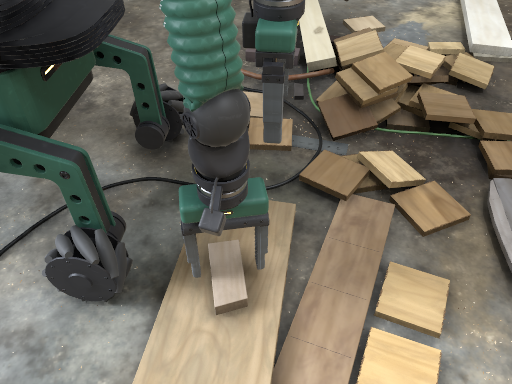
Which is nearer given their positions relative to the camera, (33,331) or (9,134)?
(9,134)

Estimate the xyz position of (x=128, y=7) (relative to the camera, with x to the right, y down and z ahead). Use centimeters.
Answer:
(-43.3, -62.7, 157.1)

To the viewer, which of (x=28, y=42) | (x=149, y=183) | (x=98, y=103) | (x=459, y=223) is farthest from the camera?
(x=98, y=103)

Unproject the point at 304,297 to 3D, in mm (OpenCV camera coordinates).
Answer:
(74, 161, 705)

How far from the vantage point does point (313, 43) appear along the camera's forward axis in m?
1.259

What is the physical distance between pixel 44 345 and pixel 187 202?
31.8 centimetres

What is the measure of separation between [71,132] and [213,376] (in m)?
0.688

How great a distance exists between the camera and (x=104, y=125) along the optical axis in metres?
1.066

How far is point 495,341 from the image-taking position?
663 mm

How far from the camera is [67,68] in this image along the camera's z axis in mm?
712

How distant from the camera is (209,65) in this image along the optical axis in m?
0.440

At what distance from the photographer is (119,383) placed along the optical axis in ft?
2.051

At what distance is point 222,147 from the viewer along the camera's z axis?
1.701 feet

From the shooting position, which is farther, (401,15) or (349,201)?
(401,15)

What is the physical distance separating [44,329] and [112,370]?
0.432 ft

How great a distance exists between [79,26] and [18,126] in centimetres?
16.5

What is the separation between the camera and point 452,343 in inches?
26.07

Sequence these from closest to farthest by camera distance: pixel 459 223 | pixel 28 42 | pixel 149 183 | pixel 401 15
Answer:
pixel 28 42 → pixel 459 223 → pixel 149 183 → pixel 401 15

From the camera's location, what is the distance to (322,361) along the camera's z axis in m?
0.630

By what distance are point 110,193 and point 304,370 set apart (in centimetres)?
50.4

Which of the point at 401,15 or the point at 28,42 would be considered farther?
the point at 401,15

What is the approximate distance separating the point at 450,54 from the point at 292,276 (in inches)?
35.50

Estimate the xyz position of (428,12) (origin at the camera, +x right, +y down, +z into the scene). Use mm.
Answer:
(564, -587, 1513)
